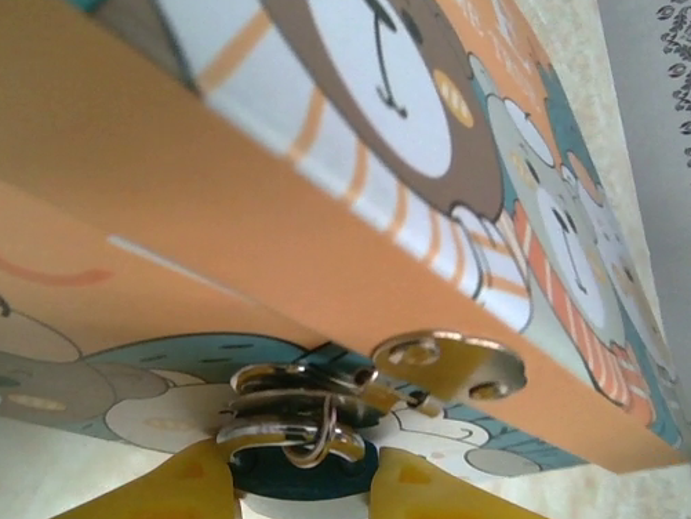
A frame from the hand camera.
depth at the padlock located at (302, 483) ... 8 cm
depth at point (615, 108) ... 55 cm
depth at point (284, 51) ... 4 cm
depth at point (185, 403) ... 8 cm
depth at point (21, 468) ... 10 cm
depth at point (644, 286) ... 52 cm
